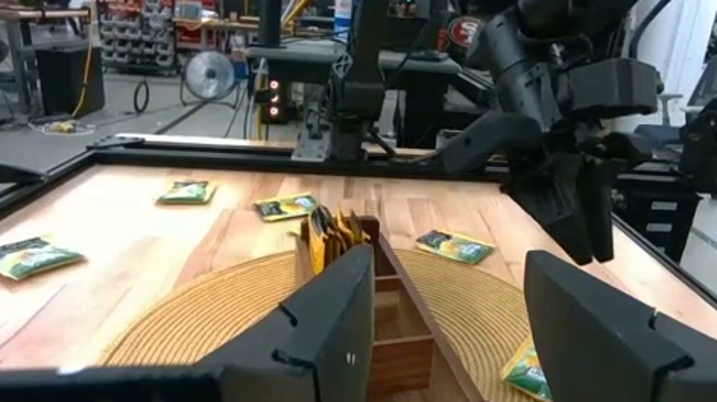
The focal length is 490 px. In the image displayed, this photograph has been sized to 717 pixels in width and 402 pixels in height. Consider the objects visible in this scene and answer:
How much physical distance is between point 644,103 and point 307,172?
0.492m

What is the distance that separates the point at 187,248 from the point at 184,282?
0.064 metres

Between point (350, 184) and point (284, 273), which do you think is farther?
point (350, 184)

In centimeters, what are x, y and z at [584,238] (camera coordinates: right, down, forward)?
(15.9, 2.7, 33.2)

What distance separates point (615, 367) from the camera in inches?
2.62

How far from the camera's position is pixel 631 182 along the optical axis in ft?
2.460

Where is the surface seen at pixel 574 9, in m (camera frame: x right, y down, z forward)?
(0.141, -0.124, 0.301)

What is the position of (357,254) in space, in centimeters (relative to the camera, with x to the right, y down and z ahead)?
(0.0, 1.1, 10.1)

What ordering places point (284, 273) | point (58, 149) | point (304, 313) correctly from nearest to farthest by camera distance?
point (304, 313)
point (284, 273)
point (58, 149)

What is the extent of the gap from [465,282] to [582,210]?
15.8 centimetres

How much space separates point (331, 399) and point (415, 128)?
99.3 cm

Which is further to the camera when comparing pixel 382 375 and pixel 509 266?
pixel 509 266

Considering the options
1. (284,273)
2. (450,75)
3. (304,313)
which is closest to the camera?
(304,313)

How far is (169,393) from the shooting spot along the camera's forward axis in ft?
0.123

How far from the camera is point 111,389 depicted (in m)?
0.038

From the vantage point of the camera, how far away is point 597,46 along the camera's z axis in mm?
321

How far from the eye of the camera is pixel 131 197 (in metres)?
0.600

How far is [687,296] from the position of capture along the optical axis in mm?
434

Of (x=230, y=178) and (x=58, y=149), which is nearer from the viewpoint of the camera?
(x=230, y=178)

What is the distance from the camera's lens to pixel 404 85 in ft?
3.276

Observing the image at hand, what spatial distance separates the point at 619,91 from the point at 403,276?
0.645 feet

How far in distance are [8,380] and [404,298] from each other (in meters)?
0.326

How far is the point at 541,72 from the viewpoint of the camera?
1.068 ft
